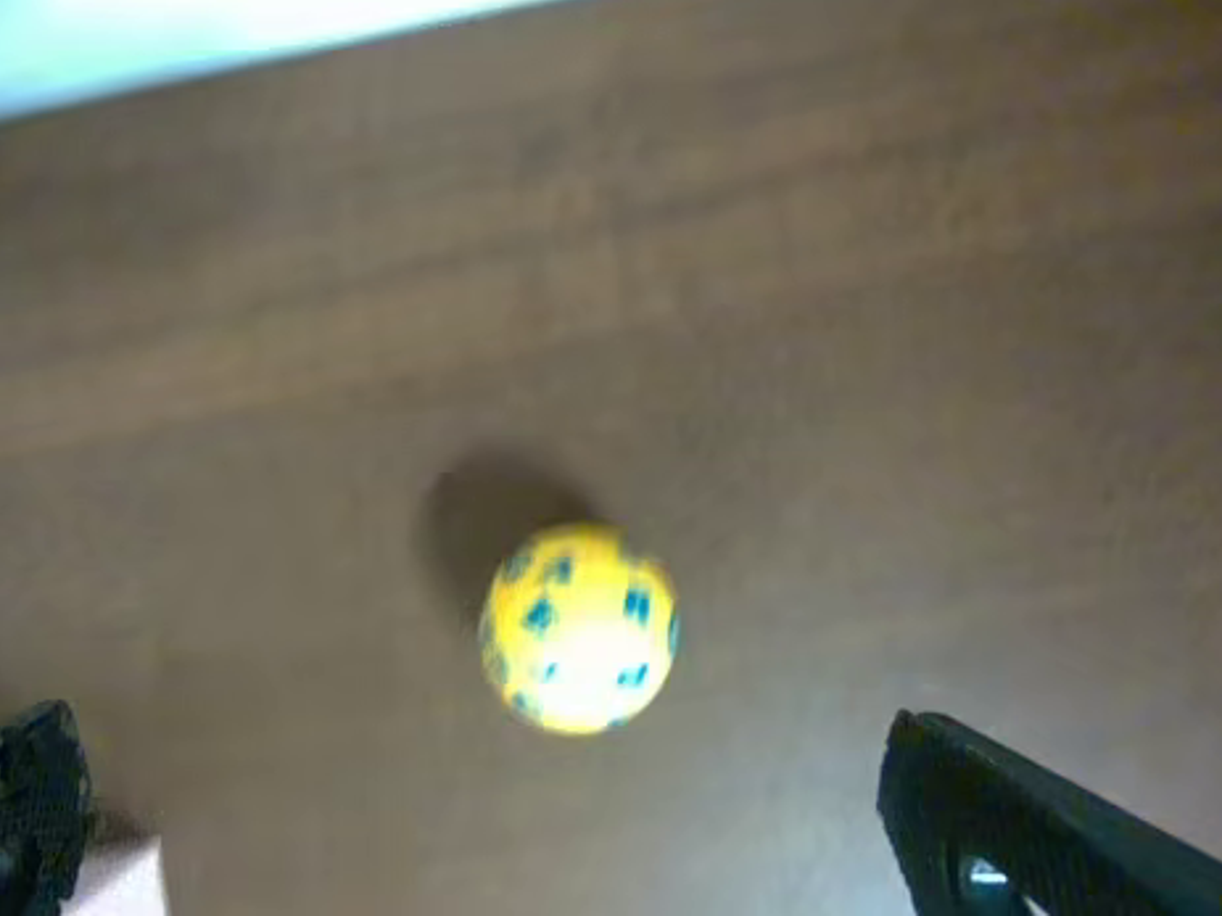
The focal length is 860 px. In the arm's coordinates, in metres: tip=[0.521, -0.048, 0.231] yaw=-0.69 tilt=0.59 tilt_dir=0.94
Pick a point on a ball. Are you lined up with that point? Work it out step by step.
Ball: at (581, 608)
Where the gripper would land: (518, 638)
Offset right in the picture ≈ 0.019 m
Offset up in the picture ≈ 0.010 m
Picture right, in the arm's axes = (cos(yaw), sin(yaw)) = (cos(-0.69), sin(-0.69)) = (0.771, -0.637)
Picture up, in the arm's axes = (-sin(yaw), cos(yaw)) = (0.637, 0.771)
Move = offset right × picture right + offset up × picture up = 0.019 × (0.771, -0.637) + 0.010 × (0.637, 0.771) = (0.021, -0.004) m
New position = tip + move = (0.521, -0.048) + (0.021, -0.004) = (0.542, -0.052) m
Distance to move = √(0.021² + (-0.004)²) = 0.021 m
Lined up (within 0.02 m)? 0.021 ≥ 0.02, so no
